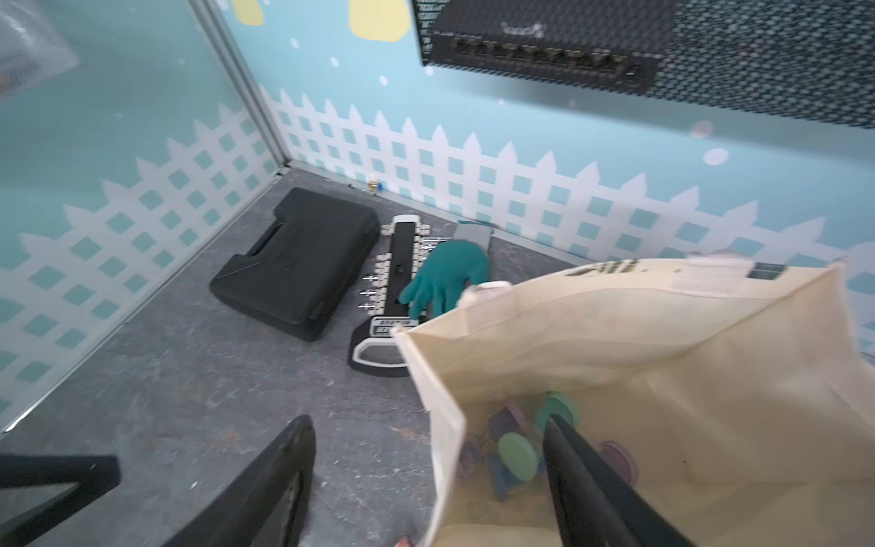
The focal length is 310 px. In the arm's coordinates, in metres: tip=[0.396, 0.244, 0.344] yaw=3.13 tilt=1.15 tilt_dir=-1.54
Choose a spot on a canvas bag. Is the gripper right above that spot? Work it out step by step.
Canvas bag: at (706, 363)
Spot straight below the gripper: (452, 507)
Offset right in the picture ≈ 0.244 m
Offset up in the picture ≈ 0.098 m
Picture right, in the arm's axes = (cos(yaw), sin(yaw)) = (cos(3.13), sin(3.13)) = (-1.000, 0.012)
Picture up, in the arm's axes = (-sin(yaw), cos(yaw)) = (-0.012, -1.000)
Move = offset right · picture right + offset up · picture up = 0.244 · (-1.000, 0.012) + 0.098 · (-0.012, -1.000) = (-0.245, -0.095) m
Target = tip + move = (0.396, 0.244) + (-0.245, -0.095) = (0.151, 0.149) m
Length of the move = √((-0.245)² + (-0.095)²) = 0.263 m
Lined up (within 0.02 m)? 0.263 ≥ 0.02, so no
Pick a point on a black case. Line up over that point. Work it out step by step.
Black case: at (287, 281)
Spot straight below the gripper: (452, 507)
Offset right in the picture ≈ -0.241 m
Offset up in the picture ≈ 0.252 m
Picture right, in the arm's axes = (cos(yaw), sin(yaw)) = (cos(3.13), sin(3.13)) = (-1.000, 0.012)
Picture up, in the arm's axes = (-sin(yaw), cos(yaw)) = (-0.012, -1.000)
Move = offset right · picture right + offset up · picture up = -0.241 · (-1.000, 0.012) + 0.252 · (-0.012, -1.000) = (0.238, -0.255) m
Target = tip + move = (0.396, 0.244) + (0.238, -0.255) = (0.634, -0.011) m
Length of the move = √(0.238² + (-0.255)²) = 0.349 m
Already lined up (within 0.02 m)? 0.349 ≥ 0.02, so no
